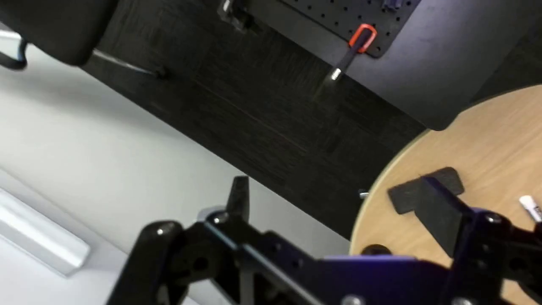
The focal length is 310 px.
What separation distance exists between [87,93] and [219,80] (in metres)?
0.525

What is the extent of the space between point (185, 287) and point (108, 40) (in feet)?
5.288

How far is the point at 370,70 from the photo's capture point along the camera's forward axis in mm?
495

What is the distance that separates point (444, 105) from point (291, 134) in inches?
35.14

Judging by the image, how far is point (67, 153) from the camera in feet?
2.705

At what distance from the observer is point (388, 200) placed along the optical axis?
0.625 meters

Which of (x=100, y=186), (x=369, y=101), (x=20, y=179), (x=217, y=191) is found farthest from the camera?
(x=369, y=101)

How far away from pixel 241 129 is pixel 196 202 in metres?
0.501

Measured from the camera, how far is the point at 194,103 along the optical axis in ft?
4.631

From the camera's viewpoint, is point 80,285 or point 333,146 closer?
point 80,285

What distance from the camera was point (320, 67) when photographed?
128.3cm

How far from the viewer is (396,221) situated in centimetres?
63.1

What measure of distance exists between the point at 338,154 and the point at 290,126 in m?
0.240

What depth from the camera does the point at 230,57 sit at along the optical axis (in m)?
1.346

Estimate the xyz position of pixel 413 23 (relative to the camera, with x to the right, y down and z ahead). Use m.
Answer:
(0.211, -0.196, 0.470)

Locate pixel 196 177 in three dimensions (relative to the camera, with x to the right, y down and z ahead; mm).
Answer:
(-279, 88, 1128)

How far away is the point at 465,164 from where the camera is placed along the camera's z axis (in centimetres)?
58.5

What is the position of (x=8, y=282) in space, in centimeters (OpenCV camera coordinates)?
(-39.7, 19.4, 46.7)

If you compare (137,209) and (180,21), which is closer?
(137,209)

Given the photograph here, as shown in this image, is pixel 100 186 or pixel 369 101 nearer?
pixel 100 186

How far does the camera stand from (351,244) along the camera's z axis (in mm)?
659

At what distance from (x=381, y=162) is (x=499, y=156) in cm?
73.7

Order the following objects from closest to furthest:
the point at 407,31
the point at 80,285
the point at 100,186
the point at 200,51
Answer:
1. the point at 407,31
2. the point at 80,285
3. the point at 100,186
4. the point at 200,51
